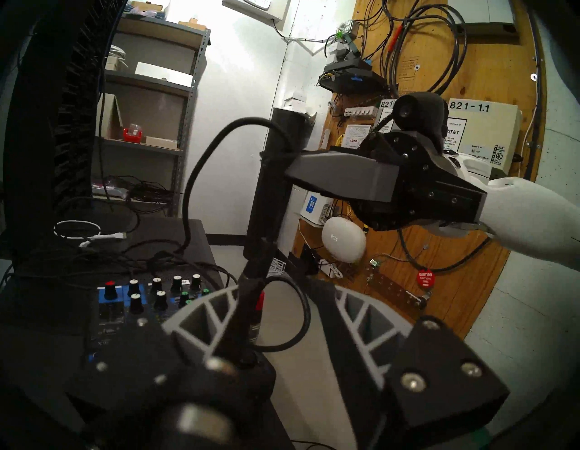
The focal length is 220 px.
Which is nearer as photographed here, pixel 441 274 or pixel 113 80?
pixel 441 274

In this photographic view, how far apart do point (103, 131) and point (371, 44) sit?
1.618 metres

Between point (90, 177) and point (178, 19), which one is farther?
point (178, 19)

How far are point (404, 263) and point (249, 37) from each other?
6.106 ft

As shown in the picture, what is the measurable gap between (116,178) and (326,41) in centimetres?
177.1

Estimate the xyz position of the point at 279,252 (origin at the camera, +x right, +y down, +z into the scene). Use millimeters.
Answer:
(-80, 256, 1926)

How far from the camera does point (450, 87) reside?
0.776m

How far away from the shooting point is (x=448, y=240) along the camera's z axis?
0.813 m

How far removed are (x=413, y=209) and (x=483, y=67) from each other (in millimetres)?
1027

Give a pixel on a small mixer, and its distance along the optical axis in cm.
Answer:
(148, 301), 23.4 cm

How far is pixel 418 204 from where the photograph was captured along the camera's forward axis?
0.146 m

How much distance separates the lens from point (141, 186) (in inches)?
54.24

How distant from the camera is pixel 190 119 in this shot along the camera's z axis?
1.302 metres

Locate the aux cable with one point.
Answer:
[208,152]

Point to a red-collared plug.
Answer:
[260, 299]

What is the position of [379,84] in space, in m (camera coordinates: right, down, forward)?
(0.445, -0.683, 0.998)

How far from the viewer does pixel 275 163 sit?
0.114m

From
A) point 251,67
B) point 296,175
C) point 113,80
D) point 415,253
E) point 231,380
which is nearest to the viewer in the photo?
point 231,380

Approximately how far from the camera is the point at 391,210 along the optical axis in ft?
0.505

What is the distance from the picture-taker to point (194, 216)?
1.755 m
